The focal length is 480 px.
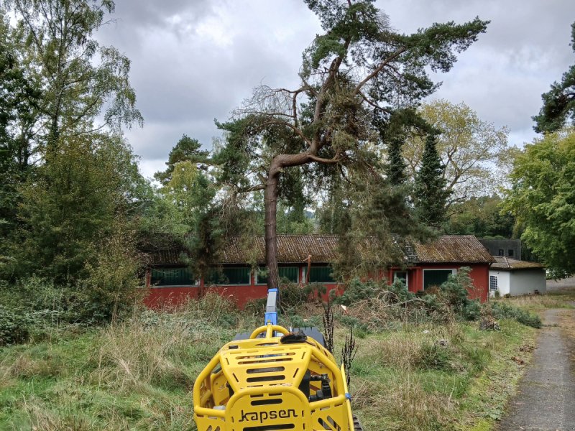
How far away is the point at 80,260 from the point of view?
15.4 metres

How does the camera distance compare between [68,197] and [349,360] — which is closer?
[349,360]

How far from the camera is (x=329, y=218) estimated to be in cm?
2067

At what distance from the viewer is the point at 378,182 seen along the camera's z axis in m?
20.1

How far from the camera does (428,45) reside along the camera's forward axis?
1839 cm

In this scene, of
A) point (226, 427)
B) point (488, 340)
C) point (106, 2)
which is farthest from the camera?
point (106, 2)

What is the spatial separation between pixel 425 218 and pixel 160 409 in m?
32.8

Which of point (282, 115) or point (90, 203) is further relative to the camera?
point (282, 115)

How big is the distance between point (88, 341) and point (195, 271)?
1268cm

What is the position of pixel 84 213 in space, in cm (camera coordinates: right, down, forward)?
(-683, -6, 1616)

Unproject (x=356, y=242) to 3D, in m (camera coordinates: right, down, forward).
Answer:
(2.76, 1.07, 19.09)

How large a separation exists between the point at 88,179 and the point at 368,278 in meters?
11.4

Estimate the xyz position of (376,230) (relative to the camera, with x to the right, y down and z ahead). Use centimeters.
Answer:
(353, 61, 1895)

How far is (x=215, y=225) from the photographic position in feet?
65.5

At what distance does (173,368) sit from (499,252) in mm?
49041

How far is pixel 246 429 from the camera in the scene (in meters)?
3.36

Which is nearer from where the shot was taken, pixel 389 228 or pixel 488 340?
pixel 488 340

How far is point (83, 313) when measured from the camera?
41.1 ft

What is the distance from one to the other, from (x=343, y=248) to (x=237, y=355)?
16.9m

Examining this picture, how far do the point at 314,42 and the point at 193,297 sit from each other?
46.1ft

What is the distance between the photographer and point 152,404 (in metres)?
6.11

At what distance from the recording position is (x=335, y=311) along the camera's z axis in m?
16.2

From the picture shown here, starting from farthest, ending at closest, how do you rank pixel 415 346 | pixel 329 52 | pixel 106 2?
pixel 106 2 → pixel 329 52 → pixel 415 346
